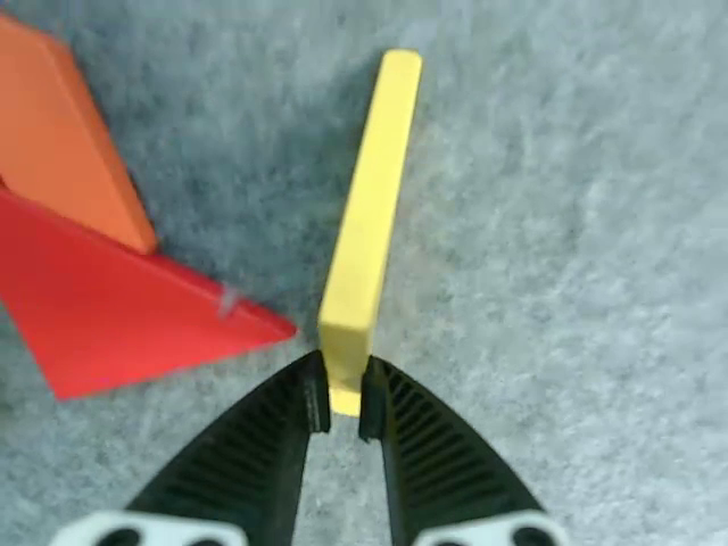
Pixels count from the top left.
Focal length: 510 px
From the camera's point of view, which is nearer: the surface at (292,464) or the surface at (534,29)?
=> The surface at (292,464)
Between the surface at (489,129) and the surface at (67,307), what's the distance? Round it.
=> 12 cm
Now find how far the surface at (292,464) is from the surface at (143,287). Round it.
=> 6 cm
